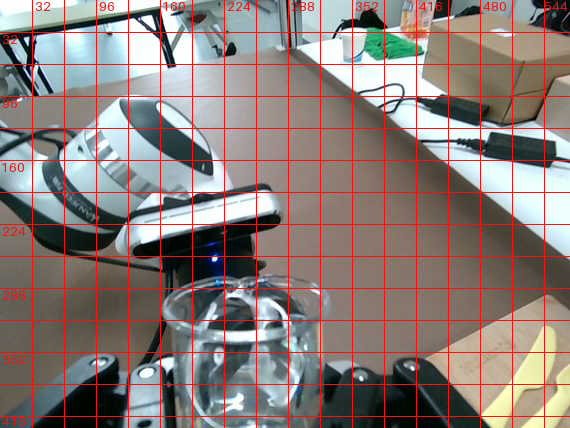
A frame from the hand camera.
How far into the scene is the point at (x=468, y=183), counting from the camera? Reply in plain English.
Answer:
58.1 cm from the camera.
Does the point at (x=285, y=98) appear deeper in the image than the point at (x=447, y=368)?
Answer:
Yes
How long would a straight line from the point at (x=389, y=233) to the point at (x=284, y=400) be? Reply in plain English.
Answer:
That's roughly 44.4 cm.
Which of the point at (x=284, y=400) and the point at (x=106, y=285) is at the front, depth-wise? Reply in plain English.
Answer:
The point at (x=284, y=400) is closest.
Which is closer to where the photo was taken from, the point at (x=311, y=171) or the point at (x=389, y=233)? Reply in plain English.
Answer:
The point at (x=389, y=233) is the nearer one.
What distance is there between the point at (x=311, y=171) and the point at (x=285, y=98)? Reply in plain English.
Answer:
Close to 31.7 cm.
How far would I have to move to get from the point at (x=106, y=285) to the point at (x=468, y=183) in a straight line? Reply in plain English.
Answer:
Estimated: 58.5 cm.
